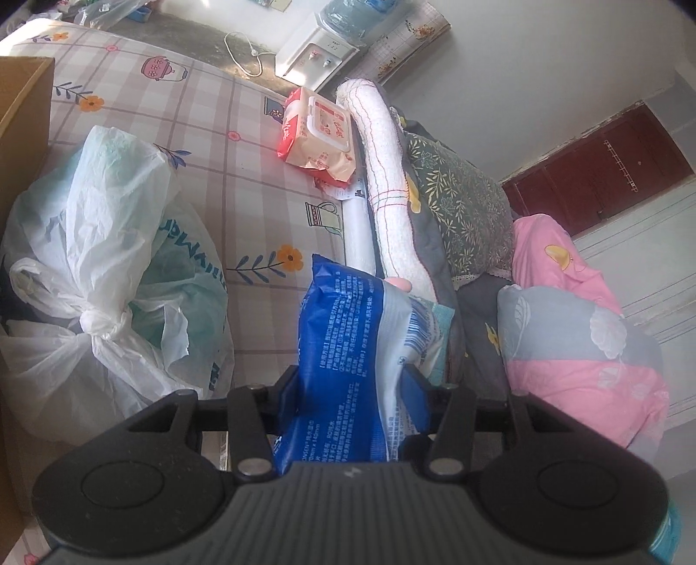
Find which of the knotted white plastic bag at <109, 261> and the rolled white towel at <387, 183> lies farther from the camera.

The rolled white towel lies farther out.

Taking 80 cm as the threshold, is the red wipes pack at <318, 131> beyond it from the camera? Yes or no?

No.

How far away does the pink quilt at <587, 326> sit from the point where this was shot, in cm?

About 47.0 cm from the camera.

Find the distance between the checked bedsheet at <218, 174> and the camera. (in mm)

Roughly 354 mm from the viewpoint.

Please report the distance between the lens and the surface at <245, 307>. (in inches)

Maybe 12.6 in.

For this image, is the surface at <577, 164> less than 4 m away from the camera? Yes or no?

Yes.

